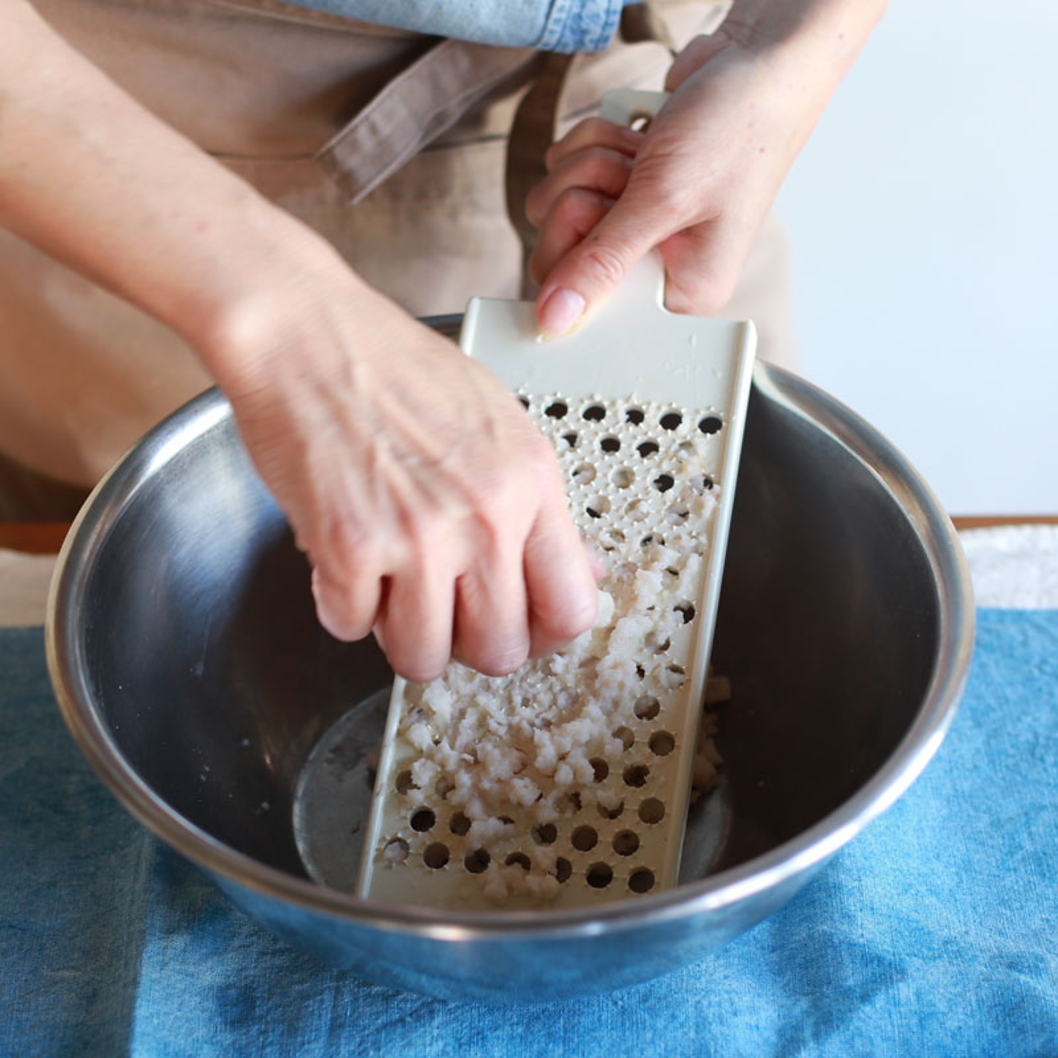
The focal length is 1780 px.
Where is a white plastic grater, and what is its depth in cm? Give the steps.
Location: (615, 680)
Edges: (503, 905), (661, 98)
Size in the image = √((661 − 503)² + (905 − 98)²) = 822 px
Real size ≈ 25.1 cm
Distance from the camera = focal length × real size / size in the image = 1780 × 25.1 / 822 = 54.4 cm
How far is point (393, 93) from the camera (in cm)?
65.6
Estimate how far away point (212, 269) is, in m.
0.468
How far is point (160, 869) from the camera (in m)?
0.554
